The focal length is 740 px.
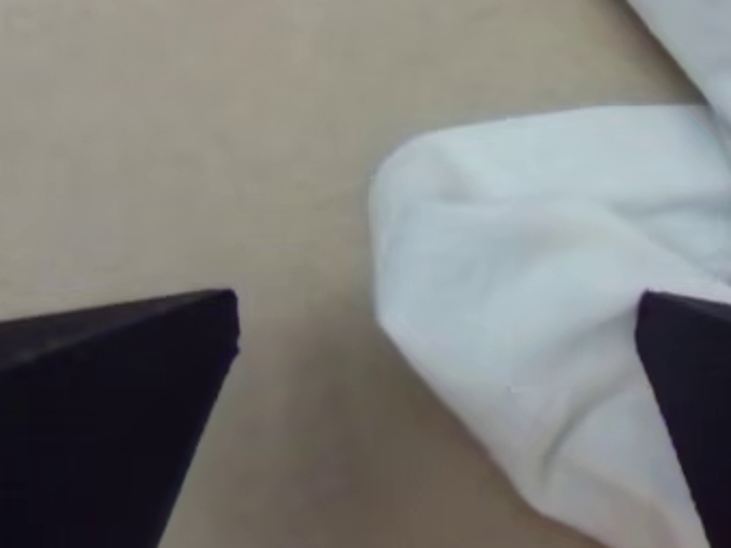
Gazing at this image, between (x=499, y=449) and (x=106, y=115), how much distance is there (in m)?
0.101

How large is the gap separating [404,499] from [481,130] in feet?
0.242

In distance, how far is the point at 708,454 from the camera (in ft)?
0.291

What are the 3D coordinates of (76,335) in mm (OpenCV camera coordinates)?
(-31, 8, 75)

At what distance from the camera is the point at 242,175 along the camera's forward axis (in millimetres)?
144

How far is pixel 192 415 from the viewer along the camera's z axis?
0.332 feet

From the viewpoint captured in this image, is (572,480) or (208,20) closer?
(572,480)

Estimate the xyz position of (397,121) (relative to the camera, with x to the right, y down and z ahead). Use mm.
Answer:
(6, -30, 143)

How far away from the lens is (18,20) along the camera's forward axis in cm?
14.7

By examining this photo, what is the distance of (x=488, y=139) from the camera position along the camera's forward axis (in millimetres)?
140

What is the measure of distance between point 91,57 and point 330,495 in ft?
0.333

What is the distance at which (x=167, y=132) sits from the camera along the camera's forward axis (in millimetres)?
144

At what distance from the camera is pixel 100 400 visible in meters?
0.078

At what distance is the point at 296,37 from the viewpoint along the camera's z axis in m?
0.145

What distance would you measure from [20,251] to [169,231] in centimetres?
3.4

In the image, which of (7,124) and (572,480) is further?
(7,124)

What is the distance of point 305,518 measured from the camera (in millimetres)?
140

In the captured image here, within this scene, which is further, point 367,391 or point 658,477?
point 367,391

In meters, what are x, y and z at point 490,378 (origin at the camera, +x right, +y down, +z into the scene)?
(0.020, 0.018, 0.122)

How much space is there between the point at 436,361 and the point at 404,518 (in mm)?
37

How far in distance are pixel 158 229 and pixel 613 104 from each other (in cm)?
9.5
